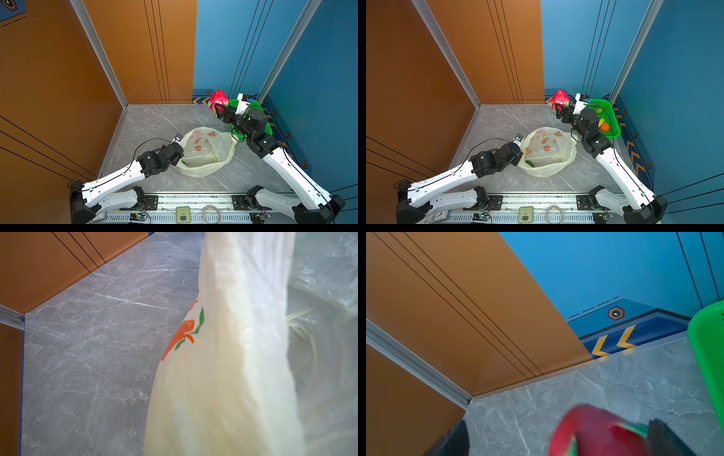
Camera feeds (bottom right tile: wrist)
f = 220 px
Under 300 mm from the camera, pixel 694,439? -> No.
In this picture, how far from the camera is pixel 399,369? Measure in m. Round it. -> 0.86
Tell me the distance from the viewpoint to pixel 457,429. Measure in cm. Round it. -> 9
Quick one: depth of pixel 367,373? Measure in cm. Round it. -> 78
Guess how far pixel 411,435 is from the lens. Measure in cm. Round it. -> 85
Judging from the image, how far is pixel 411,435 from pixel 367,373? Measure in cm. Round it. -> 25
